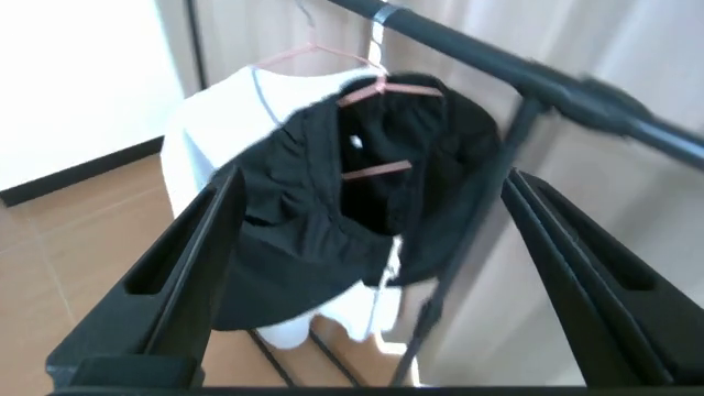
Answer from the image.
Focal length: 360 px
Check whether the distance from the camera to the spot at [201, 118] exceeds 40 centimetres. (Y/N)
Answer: Y
